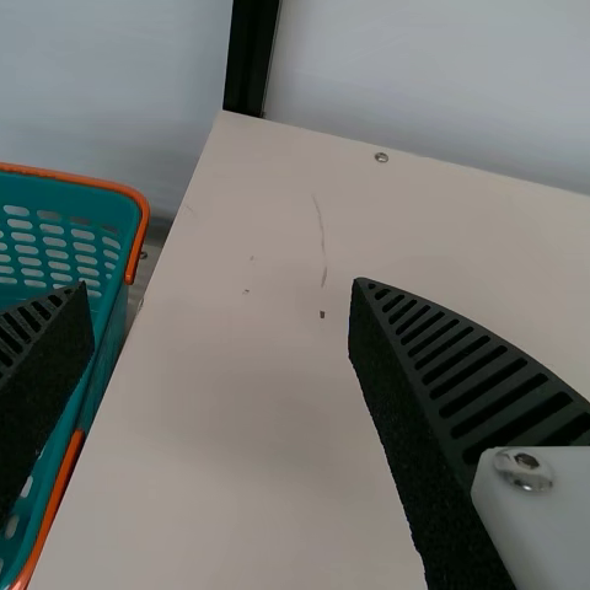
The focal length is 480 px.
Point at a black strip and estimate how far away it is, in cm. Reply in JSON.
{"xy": [253, 25], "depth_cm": 42.6}
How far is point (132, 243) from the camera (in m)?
0.402
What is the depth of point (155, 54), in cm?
51.0
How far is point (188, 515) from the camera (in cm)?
26.4
